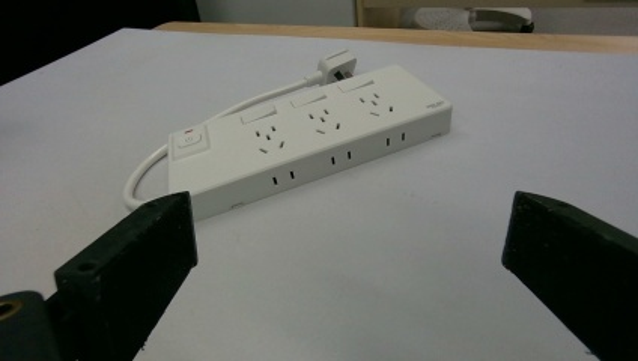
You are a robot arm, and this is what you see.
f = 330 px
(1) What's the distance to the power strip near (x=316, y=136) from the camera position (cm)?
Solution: roughly 23.8 cm
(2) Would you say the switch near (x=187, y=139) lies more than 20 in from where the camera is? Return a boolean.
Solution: false
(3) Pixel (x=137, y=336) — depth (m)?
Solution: roughly 0.066 m
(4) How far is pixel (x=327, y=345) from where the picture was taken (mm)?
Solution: roughly 156 mm
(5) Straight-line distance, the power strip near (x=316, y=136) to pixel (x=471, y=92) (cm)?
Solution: roughly 15.7 cm
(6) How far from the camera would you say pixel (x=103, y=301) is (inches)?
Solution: roughly 2.3 in
